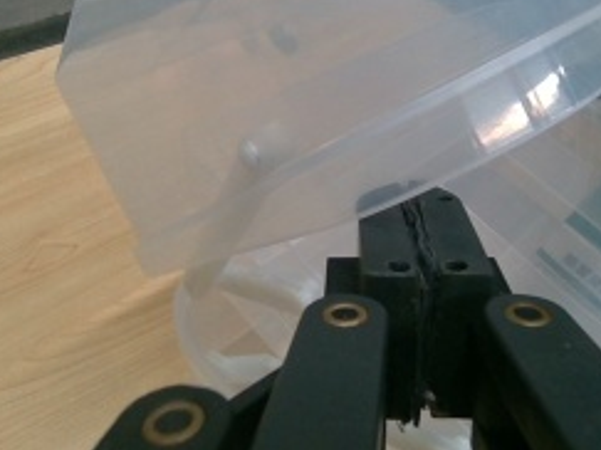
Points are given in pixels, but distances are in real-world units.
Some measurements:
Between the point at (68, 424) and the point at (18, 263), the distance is 4 inches.
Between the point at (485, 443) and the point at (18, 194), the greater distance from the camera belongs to the point at (18, 194).
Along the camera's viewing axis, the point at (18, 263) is 13 inches out.
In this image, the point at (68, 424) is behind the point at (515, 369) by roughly 9 inches.
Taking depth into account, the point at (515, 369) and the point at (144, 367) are 11 inches apart.
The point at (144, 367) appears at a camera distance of 12 inches.
